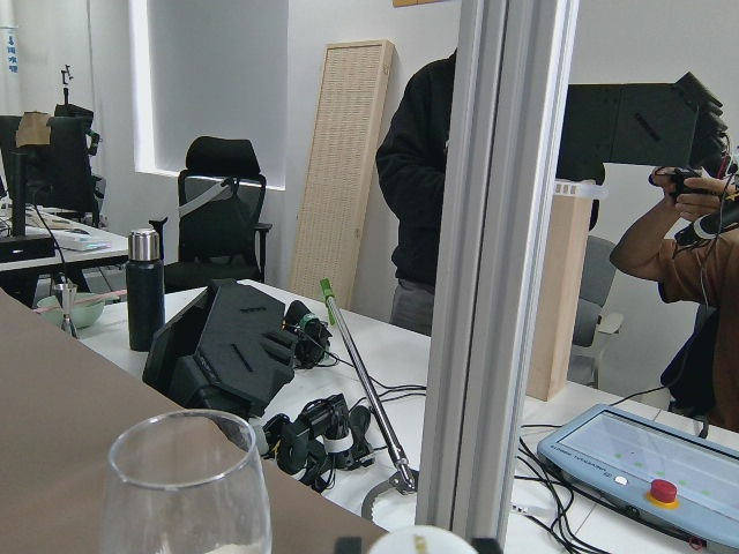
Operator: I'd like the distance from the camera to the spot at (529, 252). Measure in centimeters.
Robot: Its depth is about 32.3 cm.
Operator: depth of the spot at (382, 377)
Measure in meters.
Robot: Depth: 1.045 m.
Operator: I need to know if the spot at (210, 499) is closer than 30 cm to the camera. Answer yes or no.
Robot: yes
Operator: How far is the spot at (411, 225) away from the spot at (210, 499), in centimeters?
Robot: They're about 114.2 cm apart.
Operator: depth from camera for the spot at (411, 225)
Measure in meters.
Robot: It's 1.328 m away.
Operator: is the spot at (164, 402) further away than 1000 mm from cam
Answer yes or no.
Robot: no
